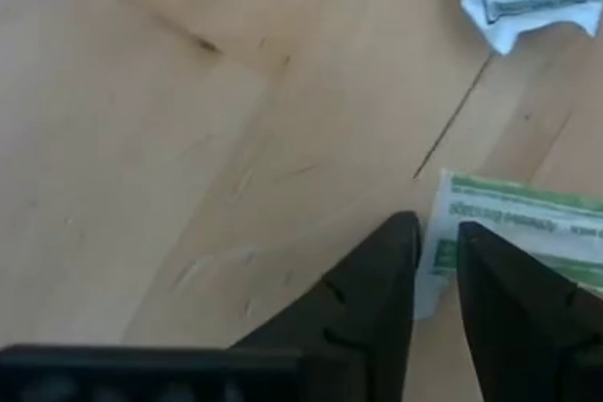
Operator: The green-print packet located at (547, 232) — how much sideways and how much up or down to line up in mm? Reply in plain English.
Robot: Centering the claw on the green-print packet located at (547, 232) means moving it 25mm to the right and 3mm up.
